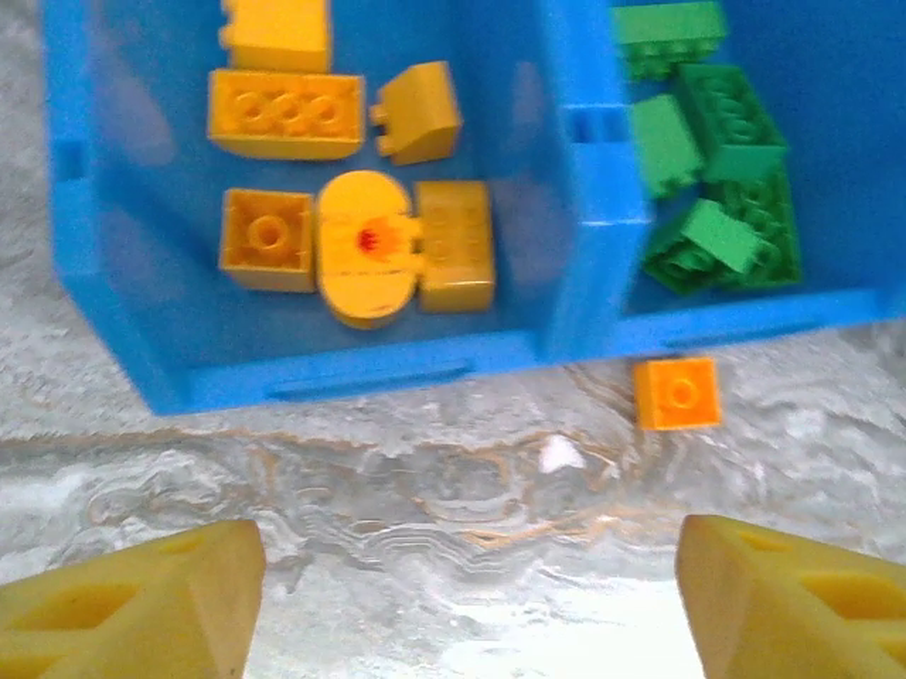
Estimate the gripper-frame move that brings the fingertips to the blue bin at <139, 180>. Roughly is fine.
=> 11cm to the left, then 4cm up, then 11cm forward
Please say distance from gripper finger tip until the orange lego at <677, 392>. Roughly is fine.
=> 19cm
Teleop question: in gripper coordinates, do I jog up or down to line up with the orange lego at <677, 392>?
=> down
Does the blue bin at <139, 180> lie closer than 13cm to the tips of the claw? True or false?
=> false
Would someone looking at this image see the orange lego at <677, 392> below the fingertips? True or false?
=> false
